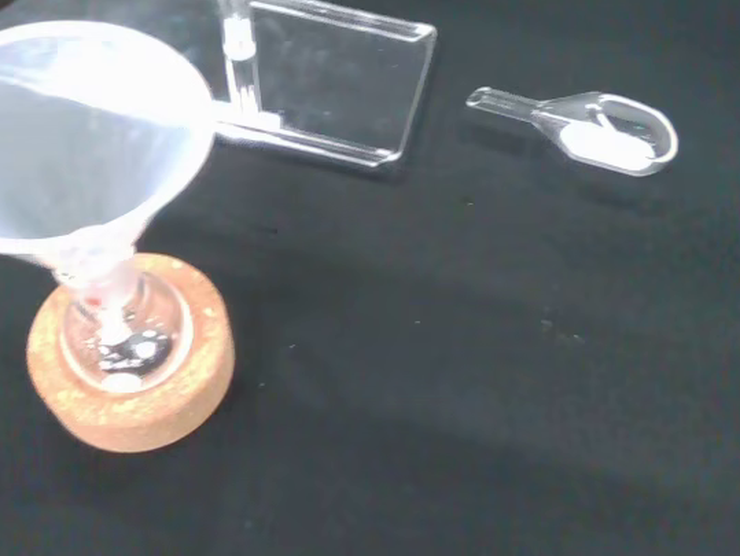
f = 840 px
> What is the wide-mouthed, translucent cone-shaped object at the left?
a funnel
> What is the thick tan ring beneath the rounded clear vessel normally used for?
keeping a round-bottomed flask upright
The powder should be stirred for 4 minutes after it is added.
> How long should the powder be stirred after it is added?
4 minutes
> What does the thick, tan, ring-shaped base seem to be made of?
It seems to be made of cork.
> What is the distance between the camera and the weighing funnel near (599, 131)? Report lengths in millimeters. Format: JSON
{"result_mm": 436}
